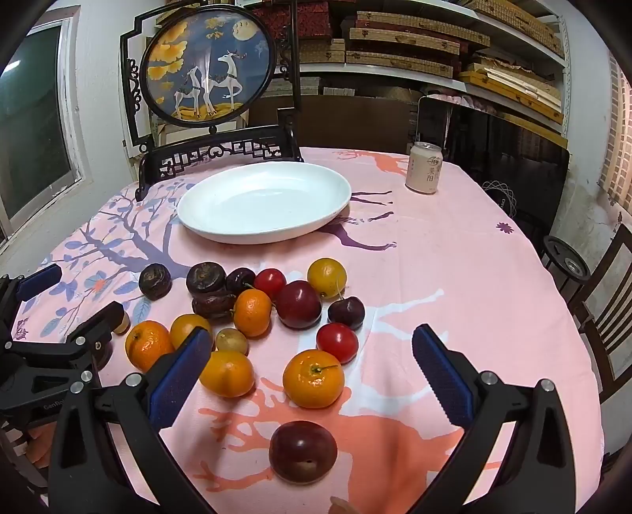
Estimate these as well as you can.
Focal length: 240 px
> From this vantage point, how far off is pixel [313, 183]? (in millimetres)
approximately 406 millimetres
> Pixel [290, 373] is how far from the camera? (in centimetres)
approximately 14.2 centimetres
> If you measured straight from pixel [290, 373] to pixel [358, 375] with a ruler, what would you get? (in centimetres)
approximately 5.6 centimetres
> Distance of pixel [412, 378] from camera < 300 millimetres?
yes
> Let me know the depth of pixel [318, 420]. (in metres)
approximately 0.139 metres
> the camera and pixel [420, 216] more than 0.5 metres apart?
no
